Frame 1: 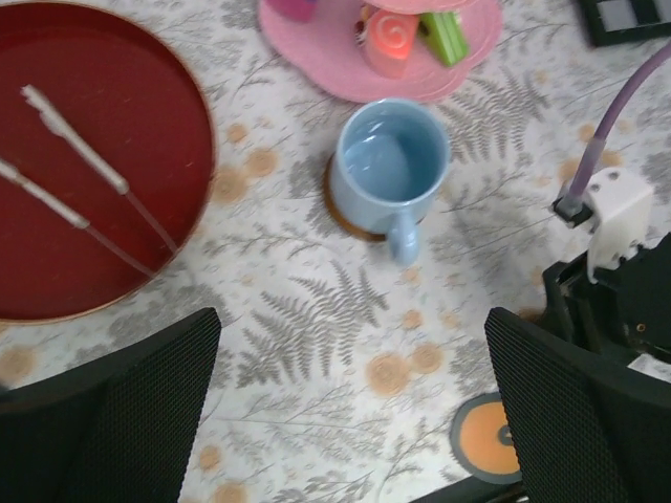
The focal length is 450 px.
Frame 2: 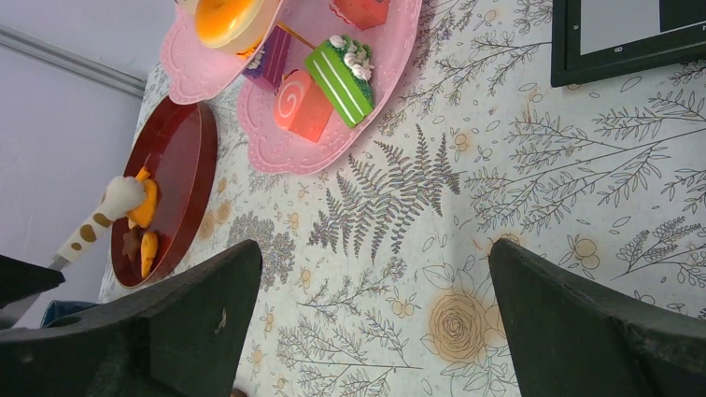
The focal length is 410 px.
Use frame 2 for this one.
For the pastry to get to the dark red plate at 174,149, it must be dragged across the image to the left.
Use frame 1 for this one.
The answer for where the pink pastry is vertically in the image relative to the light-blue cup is up.
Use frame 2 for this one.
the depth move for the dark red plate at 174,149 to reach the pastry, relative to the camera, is closer
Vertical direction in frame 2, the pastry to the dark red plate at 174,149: down.
